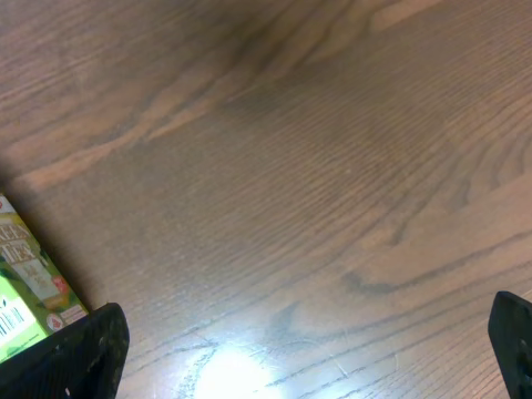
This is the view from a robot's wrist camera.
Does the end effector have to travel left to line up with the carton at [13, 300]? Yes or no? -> yes
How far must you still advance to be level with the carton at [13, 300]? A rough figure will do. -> roughly 4 in
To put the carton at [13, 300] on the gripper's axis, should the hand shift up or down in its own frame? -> down
